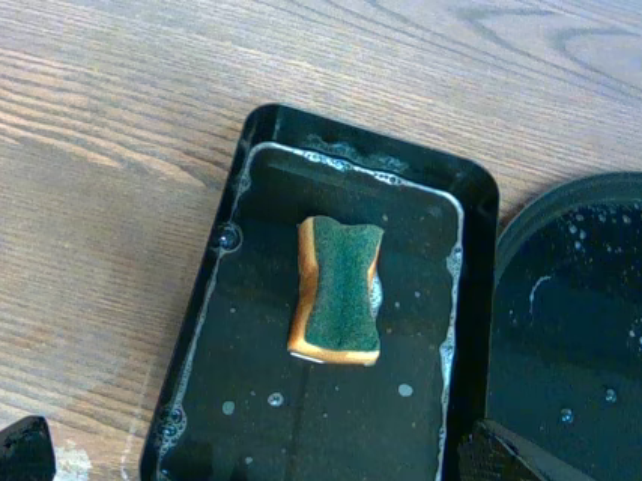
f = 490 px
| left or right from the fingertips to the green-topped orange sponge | right |
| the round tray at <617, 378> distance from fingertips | 0.359 metres |
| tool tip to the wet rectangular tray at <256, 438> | 0.210 metres |
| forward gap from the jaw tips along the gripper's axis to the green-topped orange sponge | 0.198 metres |
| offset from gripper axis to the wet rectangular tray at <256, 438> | left by 0.001 metres; down by 0.148 metres |
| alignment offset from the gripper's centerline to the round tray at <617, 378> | right by 0.255 metres; down by 0.147 metres |
